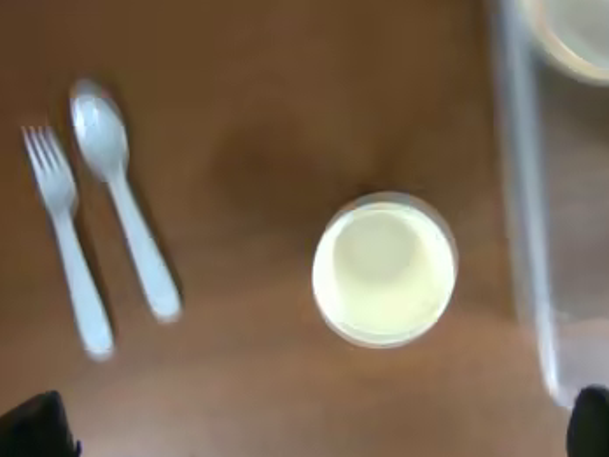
The offset in depth of the table @ (x=289, y=44) relative to the pale yellow cup @ (x=382, y=268) is 0.063 m.
From the lens, the container @ (x=518, y=165) is about 0.371 m away.
The surface at (x=305, y=310) appears at a camera distance of 0.399 m.
Along the camera's viewing axis, the surface at (x=480, y=76) is 0.365 m out.
Along the camera's viewing axis, the white plastic spoon @ (x=123, y=202) is 0.399 m out.
The camera sees the surface at (x=277, y=65) at a depth of 0.378 m.
The surface at (x=371, y=100) has a depth from the camera of 0.375 m.
